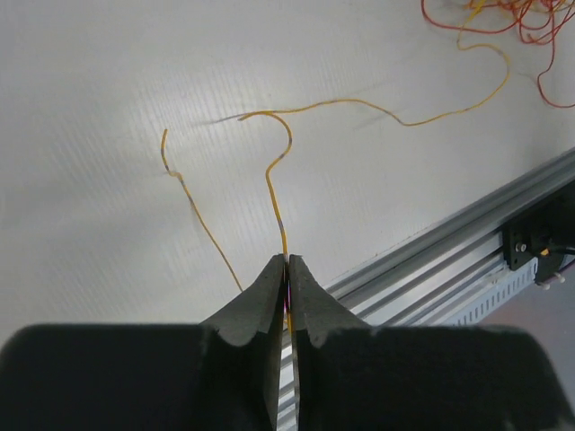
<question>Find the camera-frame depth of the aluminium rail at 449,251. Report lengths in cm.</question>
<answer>40.1 cm</answer>
